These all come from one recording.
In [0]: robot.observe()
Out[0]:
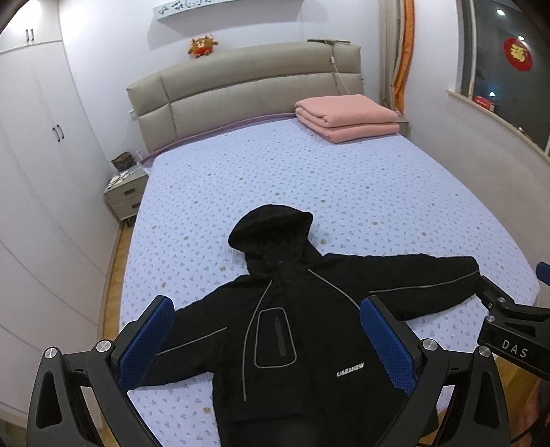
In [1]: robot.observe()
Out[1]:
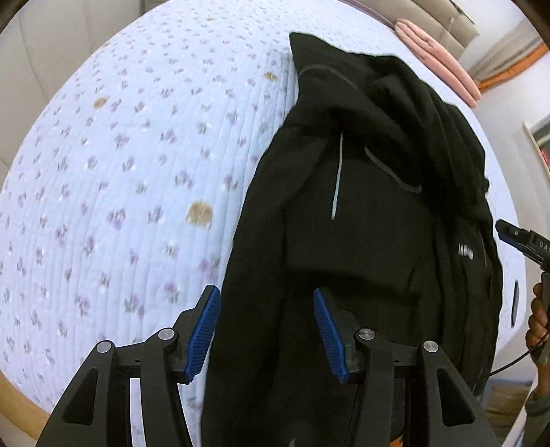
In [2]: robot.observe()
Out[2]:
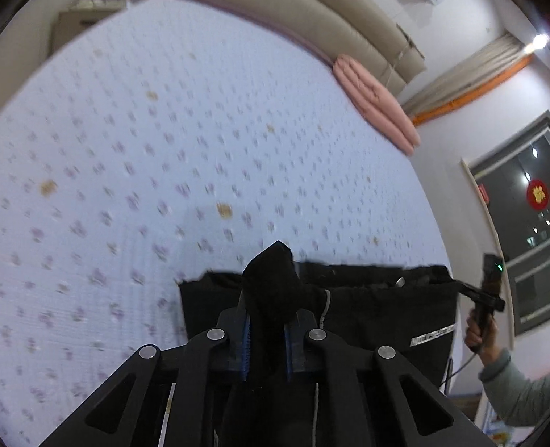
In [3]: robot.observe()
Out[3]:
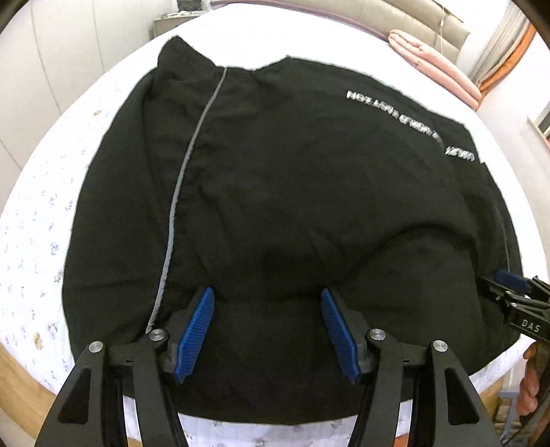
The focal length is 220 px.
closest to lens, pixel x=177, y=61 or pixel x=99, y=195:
Pixel x=99, y=195.
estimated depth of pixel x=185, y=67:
14.9 cm.
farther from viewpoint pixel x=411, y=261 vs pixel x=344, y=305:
Pixel x=411, y=261.
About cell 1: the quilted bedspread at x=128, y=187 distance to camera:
15.0 cm.
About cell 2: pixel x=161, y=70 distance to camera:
29.8 cm.
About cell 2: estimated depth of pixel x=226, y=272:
21.7 cm.
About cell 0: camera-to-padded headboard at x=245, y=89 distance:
132.5 cm.
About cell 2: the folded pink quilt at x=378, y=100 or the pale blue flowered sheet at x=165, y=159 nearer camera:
The pale blue flowered sheet.
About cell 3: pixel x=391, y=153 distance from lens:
12.9 cm.
